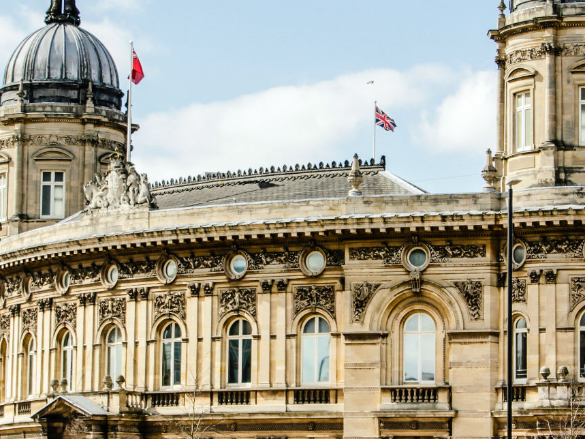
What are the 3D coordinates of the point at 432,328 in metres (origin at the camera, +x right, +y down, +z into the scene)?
(4.97, 3.87, 60.10)

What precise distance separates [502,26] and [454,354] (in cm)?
1220

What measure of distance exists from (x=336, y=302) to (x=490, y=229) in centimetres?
640

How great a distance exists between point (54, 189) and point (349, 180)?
17.7 meters

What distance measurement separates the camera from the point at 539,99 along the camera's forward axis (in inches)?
2369

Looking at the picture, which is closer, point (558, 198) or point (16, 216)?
point (558, 198)

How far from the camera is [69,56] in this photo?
7687 centimetres

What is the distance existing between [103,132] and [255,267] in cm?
1629

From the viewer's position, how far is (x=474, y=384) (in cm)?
5853

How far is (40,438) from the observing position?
66014 millimetres

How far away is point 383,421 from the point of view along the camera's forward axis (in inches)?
2331

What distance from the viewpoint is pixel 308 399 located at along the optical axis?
61.1 metres

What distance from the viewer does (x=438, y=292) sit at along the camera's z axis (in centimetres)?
5966

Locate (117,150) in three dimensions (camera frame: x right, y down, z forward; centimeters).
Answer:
(-791, -309, 7668)

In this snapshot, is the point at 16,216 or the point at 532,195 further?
the point at 16,216

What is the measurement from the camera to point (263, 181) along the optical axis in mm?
68495

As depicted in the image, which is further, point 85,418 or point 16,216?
point 16,216

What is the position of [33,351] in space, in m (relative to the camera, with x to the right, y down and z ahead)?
(-10.75, 5.46, 70.36)

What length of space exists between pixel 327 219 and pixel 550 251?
807 centimetres

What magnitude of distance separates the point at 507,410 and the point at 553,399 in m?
6.04

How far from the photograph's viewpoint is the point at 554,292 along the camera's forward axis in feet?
191
